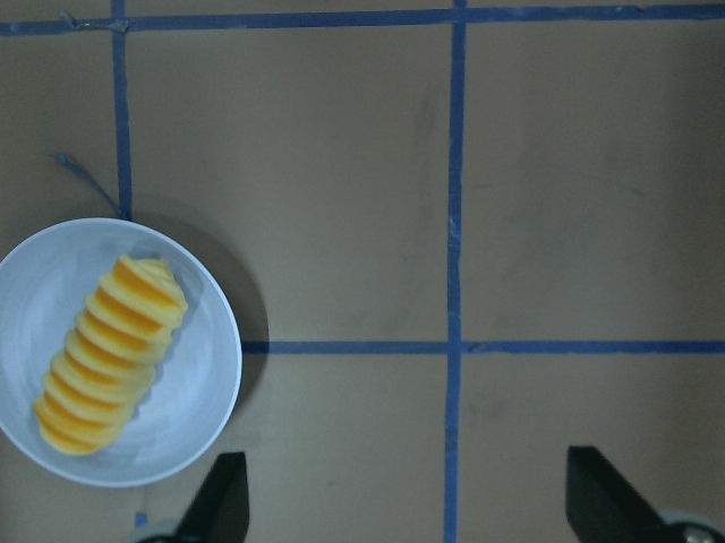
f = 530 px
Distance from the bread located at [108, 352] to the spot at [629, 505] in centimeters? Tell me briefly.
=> Just about 38.4 cm.
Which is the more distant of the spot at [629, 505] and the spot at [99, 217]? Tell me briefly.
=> the spot at [99, 217]
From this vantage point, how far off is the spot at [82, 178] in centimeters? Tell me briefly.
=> Around 42.7 cm.
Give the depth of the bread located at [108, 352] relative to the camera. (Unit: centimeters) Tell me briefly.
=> Around 40.2 cm.
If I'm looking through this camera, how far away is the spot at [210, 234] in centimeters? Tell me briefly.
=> Roughly 43.0 cm.
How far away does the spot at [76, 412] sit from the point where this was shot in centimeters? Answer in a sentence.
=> That's 40.5 cm.
